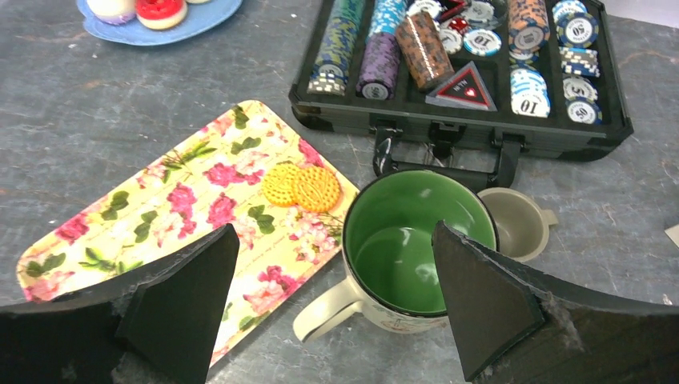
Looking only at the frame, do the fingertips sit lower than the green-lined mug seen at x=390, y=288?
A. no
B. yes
A
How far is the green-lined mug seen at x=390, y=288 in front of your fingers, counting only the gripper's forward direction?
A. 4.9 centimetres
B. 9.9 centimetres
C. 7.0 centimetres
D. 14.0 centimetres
A
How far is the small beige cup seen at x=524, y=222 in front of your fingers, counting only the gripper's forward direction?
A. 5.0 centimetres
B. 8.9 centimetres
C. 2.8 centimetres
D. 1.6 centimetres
B
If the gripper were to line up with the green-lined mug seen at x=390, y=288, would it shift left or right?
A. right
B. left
A
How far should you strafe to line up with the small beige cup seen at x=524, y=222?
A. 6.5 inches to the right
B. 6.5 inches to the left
A
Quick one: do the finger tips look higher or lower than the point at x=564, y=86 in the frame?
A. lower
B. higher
A
